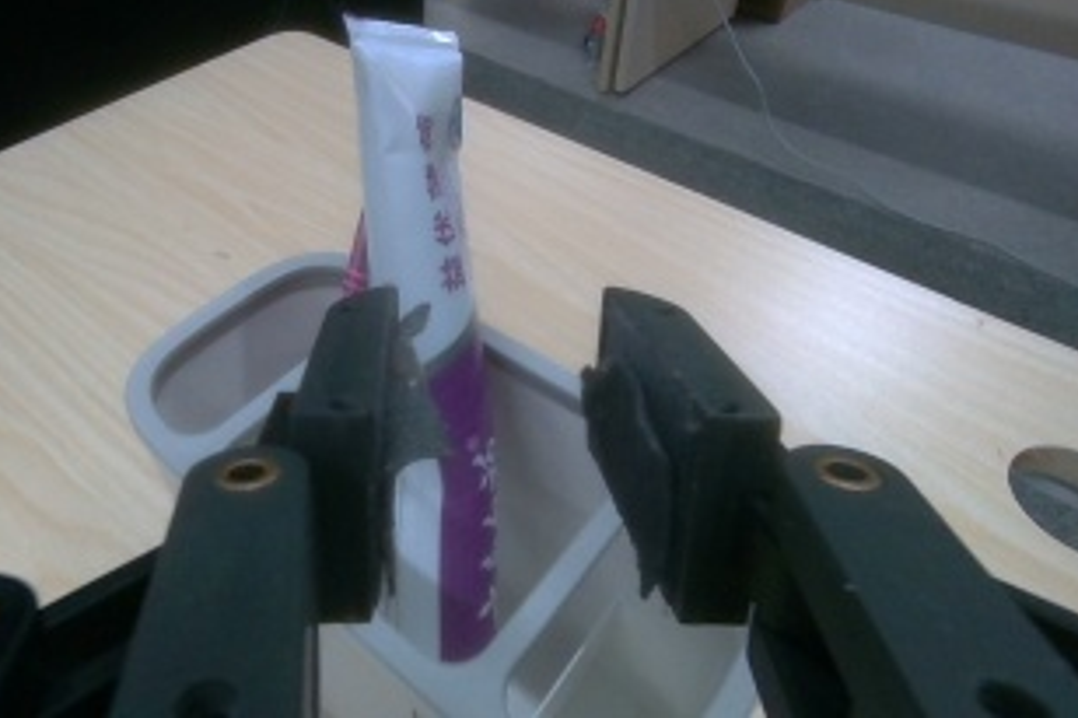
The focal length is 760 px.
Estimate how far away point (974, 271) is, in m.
1.321
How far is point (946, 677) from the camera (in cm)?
4.7
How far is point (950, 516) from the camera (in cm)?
28.0
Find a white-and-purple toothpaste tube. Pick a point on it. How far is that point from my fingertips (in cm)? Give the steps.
Where the fingertips would meet: pixel (489, 341), depth ≈ 11.2 cm
White-and-purple toothpaste tube: pixel (407, 57), depth ≈ 15.5 cm
Forward = object depth − fingertip depth = 15.5 − 11.2 = 4.3 cm
Right of the fingertips ≈ -1.3 cm
Down from the fingertips ≈ -5.5 cm
Distance = √(forward² + right² + down²) = √(4.3² + (-1.3)² + (-5.5)²) = 7.1 cm
